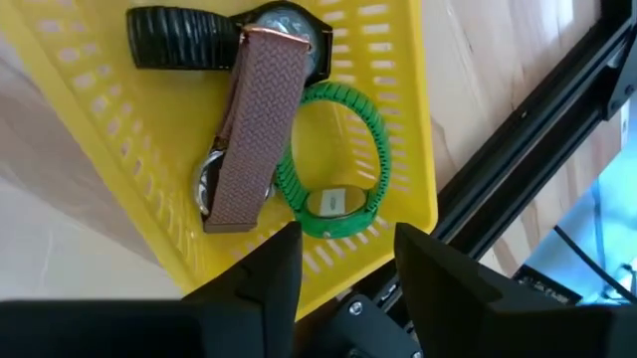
- If the photo were rotated a quarter turn clockwise, would the black watch end up nearer the top or bottom?
- top
- Should someone push the black watch leftward, as the camera sees it, to bring it within the gripper's reach?
- no
